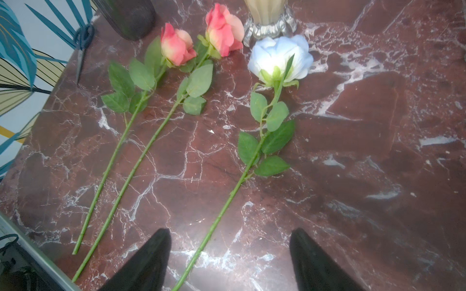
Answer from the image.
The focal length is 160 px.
What is the projected distance from the fingertips to the pink rose @ x=225, y=30 along the approach direction?
249 mm

The pink rose @ x=225, y=30 is the target. How far do I shift sideways and vertically to align?
7 mm left; 121 mm up

I need to line up with the green stem @ x=182, y=280. How far sideways?
66 mm left

Relative to the claw's center line in the wrist camera, how far up or down is the green stem @ x=182, y=280?
173 mm down

What's the depth of the green stem @ x=182, y=280 in this frame?
227 mm

